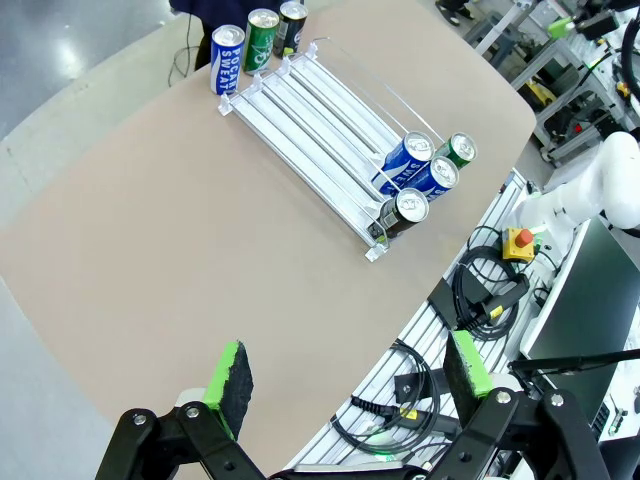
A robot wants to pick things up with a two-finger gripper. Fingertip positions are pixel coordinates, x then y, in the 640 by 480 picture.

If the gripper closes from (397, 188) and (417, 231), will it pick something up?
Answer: Yes

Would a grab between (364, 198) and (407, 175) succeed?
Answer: No

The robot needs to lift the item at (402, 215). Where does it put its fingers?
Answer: [[384, 187], [420, 235]]

